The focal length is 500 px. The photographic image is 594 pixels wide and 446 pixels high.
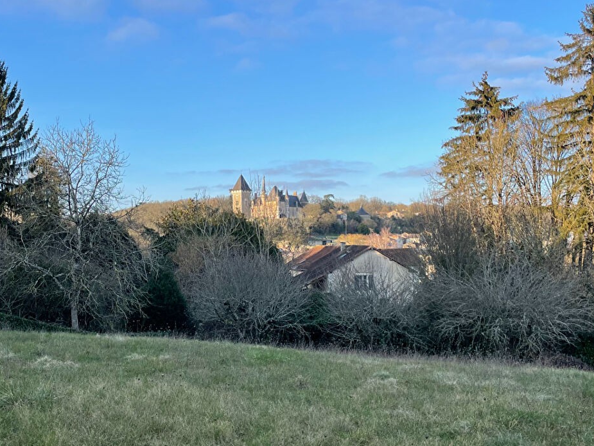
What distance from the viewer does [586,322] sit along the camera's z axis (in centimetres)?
1849

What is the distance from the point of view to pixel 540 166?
26916 millimetres

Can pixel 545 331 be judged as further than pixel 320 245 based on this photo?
No

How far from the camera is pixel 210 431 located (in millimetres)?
4937

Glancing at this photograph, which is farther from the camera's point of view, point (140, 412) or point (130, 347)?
point (130, 347)

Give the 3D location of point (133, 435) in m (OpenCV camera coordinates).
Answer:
(-1.58, 2.06, 4.63)

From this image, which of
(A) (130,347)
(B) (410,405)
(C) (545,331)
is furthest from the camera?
(C) (545,331)

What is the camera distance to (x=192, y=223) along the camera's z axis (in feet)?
109

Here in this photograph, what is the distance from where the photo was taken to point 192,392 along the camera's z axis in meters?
6.47

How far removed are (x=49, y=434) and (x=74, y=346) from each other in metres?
6.22

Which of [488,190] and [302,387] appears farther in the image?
[488,190]

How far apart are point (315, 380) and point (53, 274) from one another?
15.4 meters

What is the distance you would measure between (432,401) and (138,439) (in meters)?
4.28

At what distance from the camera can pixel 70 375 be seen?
713cm

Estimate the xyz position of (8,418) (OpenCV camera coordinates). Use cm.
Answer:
(-295, 200, 474)

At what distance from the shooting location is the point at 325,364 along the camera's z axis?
10.6 m

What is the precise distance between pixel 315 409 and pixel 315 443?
53.8 inches

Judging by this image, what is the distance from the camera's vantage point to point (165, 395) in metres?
6.24

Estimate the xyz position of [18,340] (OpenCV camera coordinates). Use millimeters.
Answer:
(-6131, 2585, 10305)

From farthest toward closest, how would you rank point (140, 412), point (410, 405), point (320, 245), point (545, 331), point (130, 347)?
point (320, 245) → point (545, 331) → point (130, 347) → point (410, 405) → point (140, 412)

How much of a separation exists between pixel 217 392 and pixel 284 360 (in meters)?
4.19

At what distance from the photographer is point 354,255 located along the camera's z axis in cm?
3243

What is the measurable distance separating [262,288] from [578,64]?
60.0 ft
